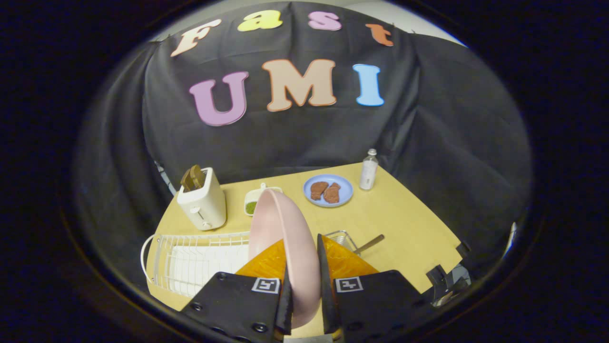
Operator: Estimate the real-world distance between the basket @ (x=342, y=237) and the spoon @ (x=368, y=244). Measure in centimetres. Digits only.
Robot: 10.3
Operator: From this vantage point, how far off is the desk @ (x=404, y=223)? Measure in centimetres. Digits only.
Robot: 48.1
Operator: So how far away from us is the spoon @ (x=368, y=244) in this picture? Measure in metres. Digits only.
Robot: 0.278
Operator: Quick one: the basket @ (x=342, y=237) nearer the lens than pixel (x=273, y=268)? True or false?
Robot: False
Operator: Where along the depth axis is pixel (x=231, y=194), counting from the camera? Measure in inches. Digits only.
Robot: 25.8
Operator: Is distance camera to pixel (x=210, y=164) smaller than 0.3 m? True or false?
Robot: False
